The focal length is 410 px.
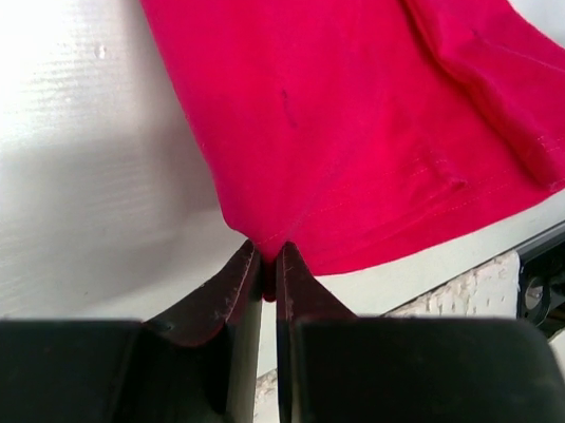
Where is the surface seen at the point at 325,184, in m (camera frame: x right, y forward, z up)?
(0.022, 0.205, 0.014)

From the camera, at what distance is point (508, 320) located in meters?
0.035

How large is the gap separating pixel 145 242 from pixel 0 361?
0.530 feet

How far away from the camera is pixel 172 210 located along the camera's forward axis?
19.2 centimetres

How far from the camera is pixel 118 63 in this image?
169mm

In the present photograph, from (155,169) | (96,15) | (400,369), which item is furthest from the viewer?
(155,169)

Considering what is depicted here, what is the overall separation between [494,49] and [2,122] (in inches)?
10.11

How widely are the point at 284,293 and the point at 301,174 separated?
0.109 metres

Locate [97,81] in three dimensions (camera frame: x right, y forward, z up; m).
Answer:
(-0.075, 0.166, 0.053)

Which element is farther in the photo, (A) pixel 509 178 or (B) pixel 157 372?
(A) pixel 509 178

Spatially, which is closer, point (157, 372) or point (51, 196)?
point (157, 372)

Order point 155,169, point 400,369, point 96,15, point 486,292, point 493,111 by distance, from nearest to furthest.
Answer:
point 400,369 → point 96,15 → point 155,169 → point 493,111 → point 486,292

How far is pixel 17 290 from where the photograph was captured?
0.540 ft

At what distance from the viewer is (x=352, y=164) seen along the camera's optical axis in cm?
21.4

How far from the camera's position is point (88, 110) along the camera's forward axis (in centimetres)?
16.6

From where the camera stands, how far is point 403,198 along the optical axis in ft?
0.747

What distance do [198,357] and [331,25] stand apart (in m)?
0.189

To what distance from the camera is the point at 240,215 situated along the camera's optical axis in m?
0.175

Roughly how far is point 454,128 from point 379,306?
4.92 inches

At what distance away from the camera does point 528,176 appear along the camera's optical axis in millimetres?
247

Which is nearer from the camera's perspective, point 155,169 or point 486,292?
point 155,169

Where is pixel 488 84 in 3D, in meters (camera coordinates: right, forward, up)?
(0.119, 0.234, 0.073)

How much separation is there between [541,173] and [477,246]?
0.103 m
